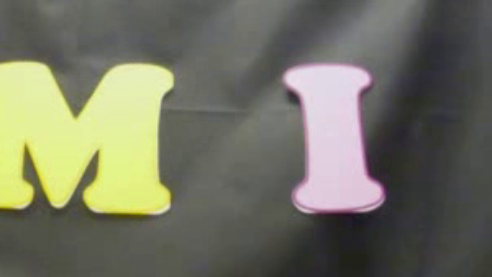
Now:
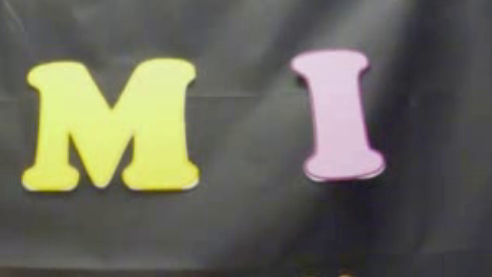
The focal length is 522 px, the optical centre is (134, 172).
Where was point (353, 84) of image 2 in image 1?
[352, 104]
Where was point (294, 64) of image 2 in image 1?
[286, 78]
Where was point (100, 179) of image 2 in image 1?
[58, 197]
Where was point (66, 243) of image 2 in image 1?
[15, 268]
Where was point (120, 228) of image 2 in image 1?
[77, 255]
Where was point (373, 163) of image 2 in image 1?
[371, 194]
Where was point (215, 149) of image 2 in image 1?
[191, 170]
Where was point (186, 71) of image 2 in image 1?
[163, 79]
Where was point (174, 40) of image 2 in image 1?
[152, 43]
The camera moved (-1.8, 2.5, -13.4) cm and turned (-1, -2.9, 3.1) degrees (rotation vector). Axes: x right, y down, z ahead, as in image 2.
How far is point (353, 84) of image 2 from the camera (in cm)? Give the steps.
In image 1: (352, 104)
Lens distortion: too large to triangulate
Estimated depth ≈ 99.2 cm
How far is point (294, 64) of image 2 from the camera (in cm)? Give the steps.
In image 1: (286, 78)
Lens distortion: too large to triangulate
Estimated depth ≈ 102.4 cm
